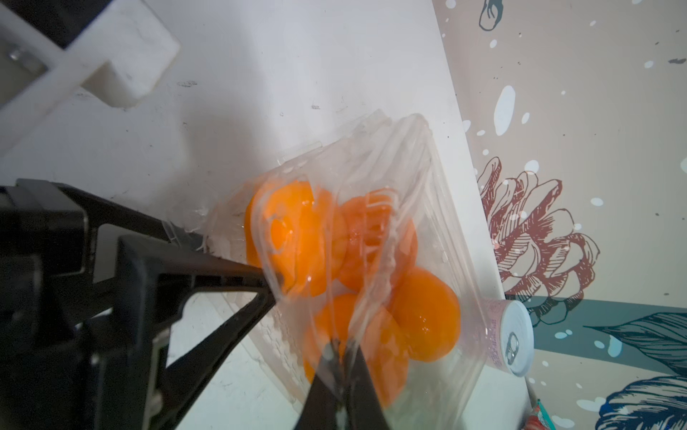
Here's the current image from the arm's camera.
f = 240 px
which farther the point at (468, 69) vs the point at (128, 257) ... point at (468, 69)
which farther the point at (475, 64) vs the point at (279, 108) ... point at (475, 64)
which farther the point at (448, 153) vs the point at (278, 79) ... point at (448, 153)
